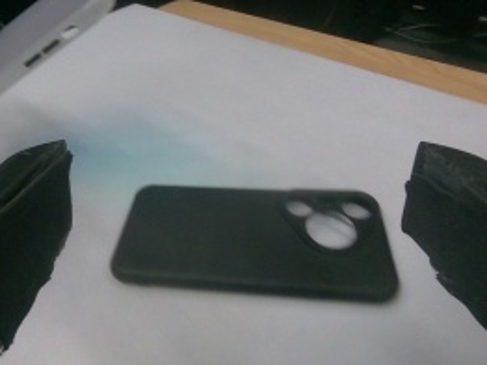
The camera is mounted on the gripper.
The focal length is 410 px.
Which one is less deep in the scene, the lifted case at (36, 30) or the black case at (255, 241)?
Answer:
The lifted case.
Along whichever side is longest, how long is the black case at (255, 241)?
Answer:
Around 0.161 m.
